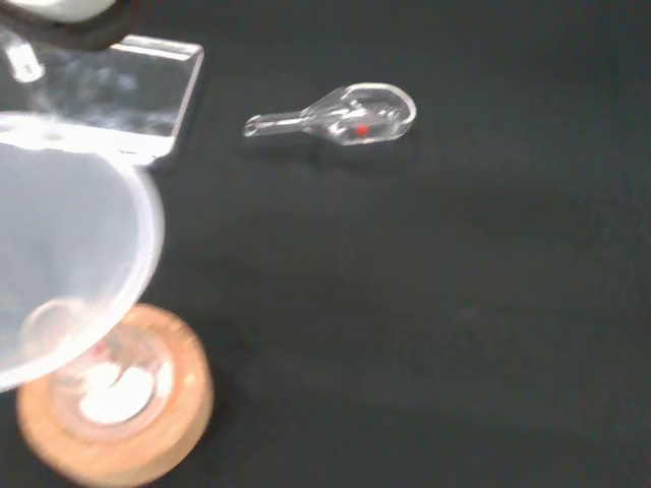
How far is the point at column 49, row 423 from where the picture was taken?
Answer: 266 mm
Tell me how far into the scene the stand seen at column 133, row 428 sits, measured from the camera.
Answer: 269 mm
Tell me the distance from the viewpoint to the point at column 318, row 143.
Answer: 394 mm
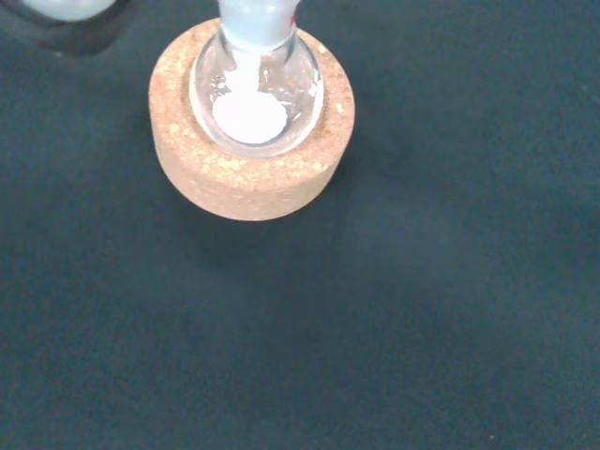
How far is the flask seen at column 254, row 89 from where the picture was taken?
Answer: 207 mm
Tell me how far into the scene the point at column 276, row 133 sits, measured from the camera.
Answer: 215 mm
Tell me the distance from the viewpoint to the point at column 111, row 186.
Answer: 228 mm
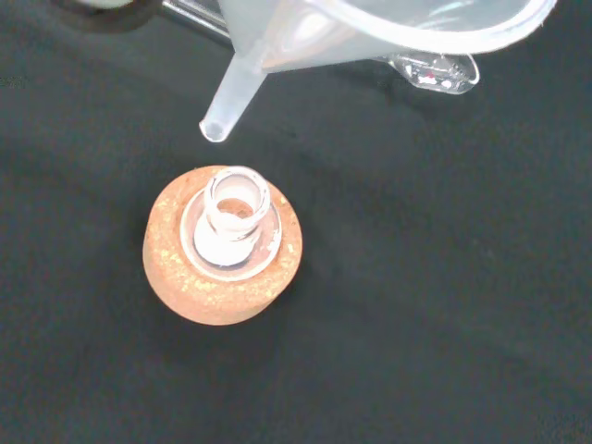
How far is the point at column 527, row 323 from where the picture was taken?
Answer: 363 mm
Tell me how far into the scene the point at column 506, row 73 sits, measured from the camera.
Answer: 454 mm
Tell me the distance from the viewpoint to the point at column 437, row 304.
Answer: 345 mm
